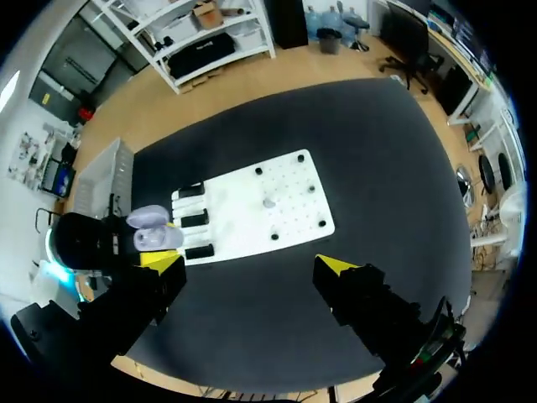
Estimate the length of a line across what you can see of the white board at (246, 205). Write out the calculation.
Real size: about 15.9 cm
Endpoints: (236, 171), (261, 253)
Apparent size = sqrt((261 - 236)^2 + (253 - 171)^2) = 86 px
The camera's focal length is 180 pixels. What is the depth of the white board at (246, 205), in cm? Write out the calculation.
Depth = focal length * real size / apparent size = 180 * 15.9 / 86 = 33.3 cm
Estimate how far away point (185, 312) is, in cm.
29.0
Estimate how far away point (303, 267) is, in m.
0.271
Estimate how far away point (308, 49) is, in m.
1.407
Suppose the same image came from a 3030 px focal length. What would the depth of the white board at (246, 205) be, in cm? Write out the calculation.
Depth = focal length * real size / apparent size = 3030 * 15.9 / 86 = 560.2 cm
